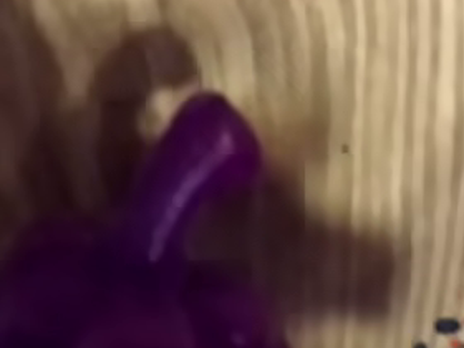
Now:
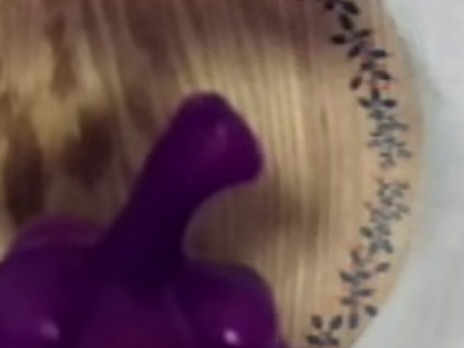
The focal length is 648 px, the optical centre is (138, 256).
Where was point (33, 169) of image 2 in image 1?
out of view
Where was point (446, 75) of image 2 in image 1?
out of view
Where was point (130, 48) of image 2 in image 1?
out of view
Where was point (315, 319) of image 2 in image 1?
out of view
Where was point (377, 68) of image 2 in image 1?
out of view
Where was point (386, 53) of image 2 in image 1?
out of view
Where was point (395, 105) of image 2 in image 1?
out of view
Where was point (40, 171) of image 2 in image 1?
out of view
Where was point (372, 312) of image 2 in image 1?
out of view
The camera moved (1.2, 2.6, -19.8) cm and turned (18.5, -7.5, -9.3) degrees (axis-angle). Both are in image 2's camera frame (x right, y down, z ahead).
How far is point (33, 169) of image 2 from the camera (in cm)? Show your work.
Same point in image 1: out of view, so can't triangulate
Depth ≈ 33.5 cm
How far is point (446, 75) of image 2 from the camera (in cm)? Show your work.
Same point in image 1: out of view, so can't triangulate
Depth ≈ 28.7 cm
